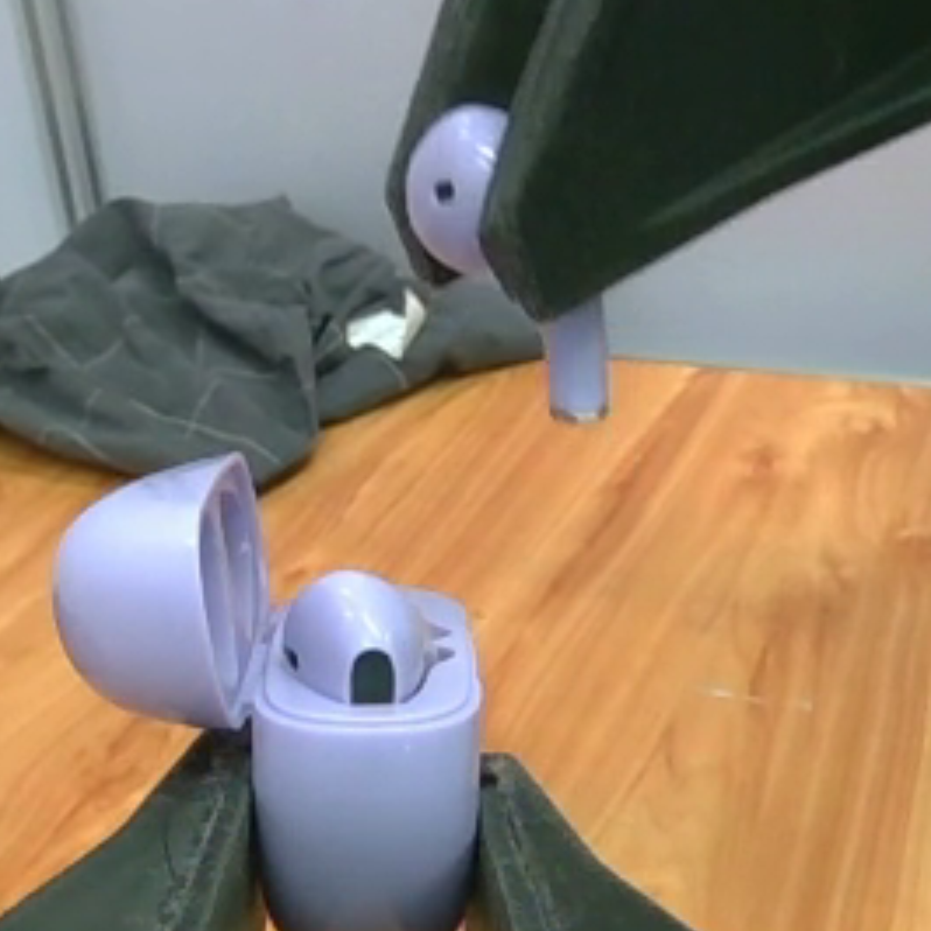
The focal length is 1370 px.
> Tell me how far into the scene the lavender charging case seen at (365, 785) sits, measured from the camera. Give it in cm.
Approximately 11.1 centimeters.
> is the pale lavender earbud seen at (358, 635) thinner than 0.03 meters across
Yep.
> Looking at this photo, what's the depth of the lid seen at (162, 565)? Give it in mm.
I'd estimate 113 millimeters.
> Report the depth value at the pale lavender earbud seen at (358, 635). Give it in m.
Roughly 0.116 meters from the viewpoint.
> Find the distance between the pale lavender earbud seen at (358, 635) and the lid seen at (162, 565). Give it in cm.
About 1.7 centimeters.
